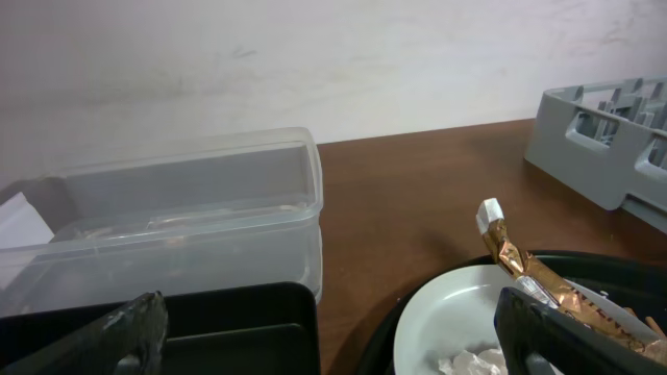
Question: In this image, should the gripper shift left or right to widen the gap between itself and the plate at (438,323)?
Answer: left

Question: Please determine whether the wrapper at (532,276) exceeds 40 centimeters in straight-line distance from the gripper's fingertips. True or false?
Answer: false

